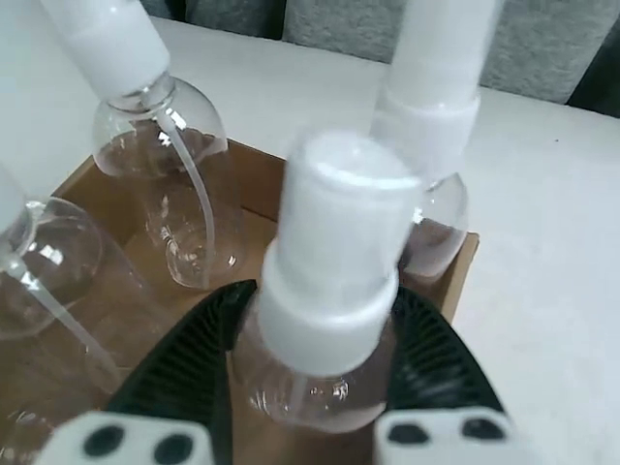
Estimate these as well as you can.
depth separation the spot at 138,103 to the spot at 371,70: 167 mm
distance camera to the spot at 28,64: 284 mm
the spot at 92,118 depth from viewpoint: 263 mm
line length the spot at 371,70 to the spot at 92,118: 176 mm
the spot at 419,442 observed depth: 73 mm
